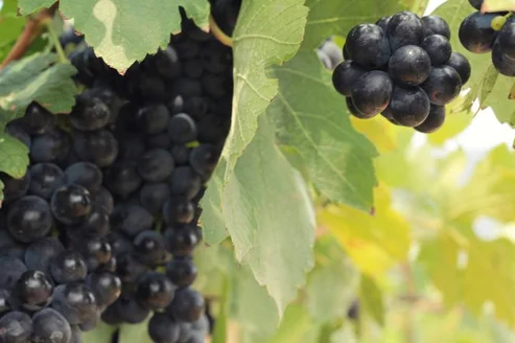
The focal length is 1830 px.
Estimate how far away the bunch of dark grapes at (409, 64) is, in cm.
69.9
